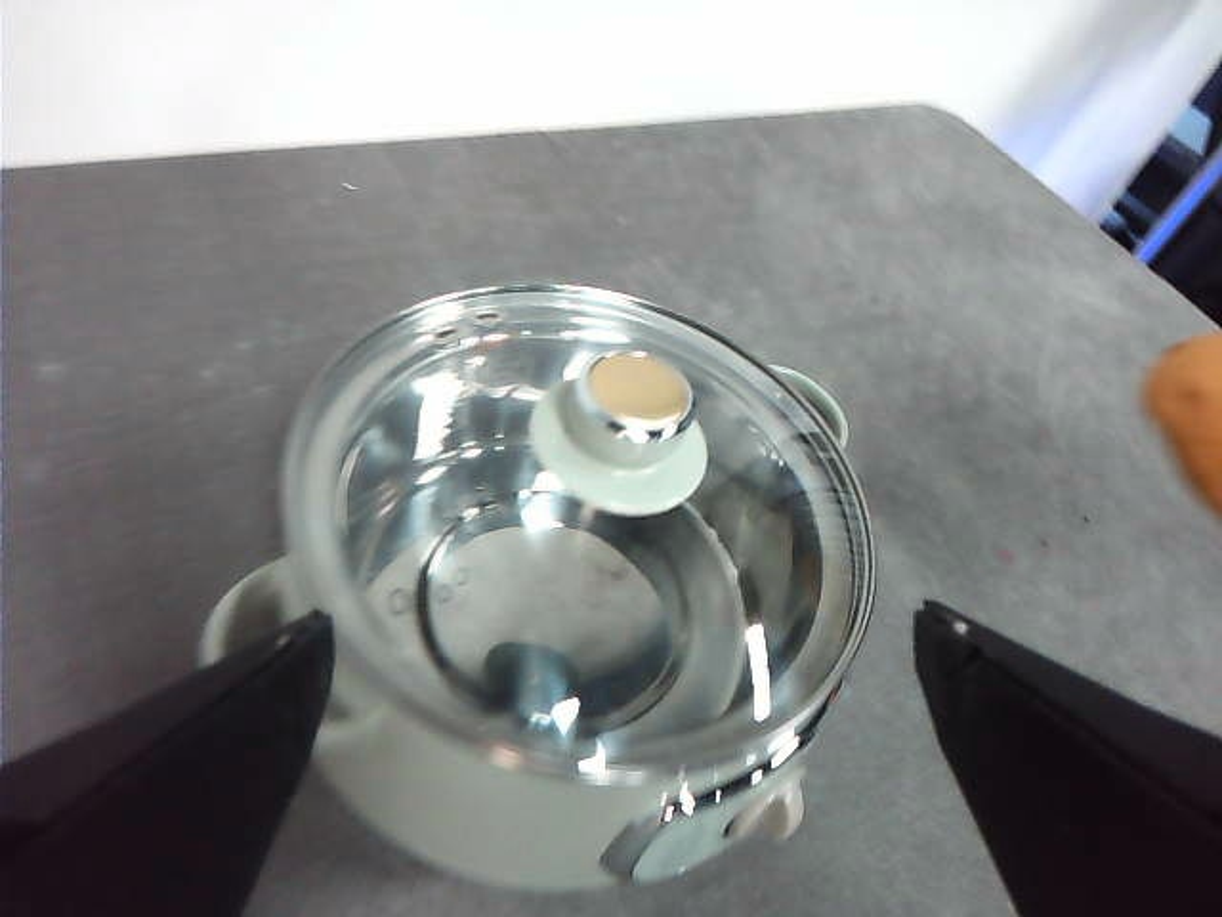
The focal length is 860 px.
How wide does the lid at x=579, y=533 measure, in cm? 23.4
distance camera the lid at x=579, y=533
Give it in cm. 49.2
